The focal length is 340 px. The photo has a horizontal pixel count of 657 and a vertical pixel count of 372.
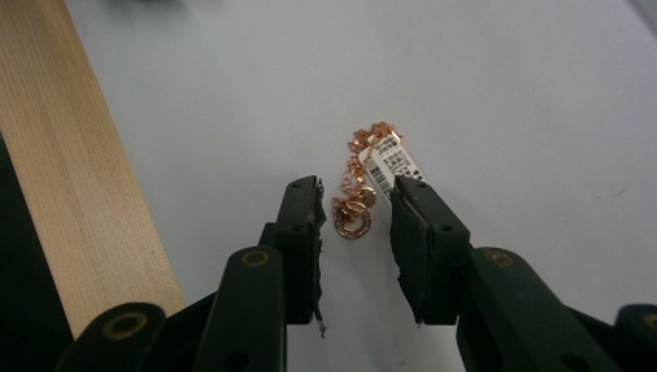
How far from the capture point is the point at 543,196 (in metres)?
0.118

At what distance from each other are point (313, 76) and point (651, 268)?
13.5cm

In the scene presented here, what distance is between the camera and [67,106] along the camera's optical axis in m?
0.148

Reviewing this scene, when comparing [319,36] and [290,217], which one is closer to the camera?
[290,217]

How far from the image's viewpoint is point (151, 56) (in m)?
0.130

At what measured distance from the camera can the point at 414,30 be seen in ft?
0.423

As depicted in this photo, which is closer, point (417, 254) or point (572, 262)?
point (417, 254)

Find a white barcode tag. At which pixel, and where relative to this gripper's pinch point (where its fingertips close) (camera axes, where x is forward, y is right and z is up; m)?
(388,165), offset (0.008, 0.013, 0.014)

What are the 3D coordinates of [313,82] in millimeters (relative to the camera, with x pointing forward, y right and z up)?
(127, -5, 39)

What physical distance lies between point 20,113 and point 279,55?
0.397ft

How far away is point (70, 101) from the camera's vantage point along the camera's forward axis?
0.485ft

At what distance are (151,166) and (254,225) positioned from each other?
0.147 feet

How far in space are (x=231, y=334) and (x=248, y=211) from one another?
0.072 metres

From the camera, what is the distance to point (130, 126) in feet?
0.414

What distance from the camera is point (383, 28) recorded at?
129mm

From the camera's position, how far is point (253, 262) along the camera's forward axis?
0.223 ft

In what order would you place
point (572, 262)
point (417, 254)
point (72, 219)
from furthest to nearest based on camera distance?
point (72, 219)
point (572, 262)
point (417, 254)

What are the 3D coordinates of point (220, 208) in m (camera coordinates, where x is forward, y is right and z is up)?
(0.121, -0.039, -0.008)

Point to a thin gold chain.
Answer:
(352,217)
